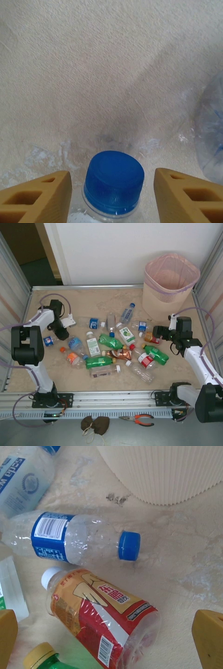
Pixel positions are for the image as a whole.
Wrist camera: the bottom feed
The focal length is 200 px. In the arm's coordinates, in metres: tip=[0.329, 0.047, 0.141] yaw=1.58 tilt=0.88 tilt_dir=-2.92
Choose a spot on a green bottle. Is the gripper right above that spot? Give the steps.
Green bottle: pixel (44, 656)
Where the gripper would land: (124, 621)
Offset right in the image: about -0.081 m
Offset up in the image: about -0.030 m
Image right, in the arm's axes = (cos(yaw), sin(yaw)) = (cos(1.58), sin(1.58)) = (-0.009, 1.000)
Image up, in the arm's axes = (-sin(yaw), cos(yaw)) = (-1.000, -0.009)
Move = offset right * image right + offset up * image up = -0.081 * (-0.009, 1.000) + (-0.030) * (-1.000, -0.009) = (0.031, -0.081) m
New position = tip + move = (0.329, 0.047) + (0.031, -0.081) = (0.360, -0.034) m
Distance to move = sqrt(0.031^2 + (-0.081)^2) = 0.087 m
Lined up (within 0.02 m)? 0.087 >= 0.02, so no
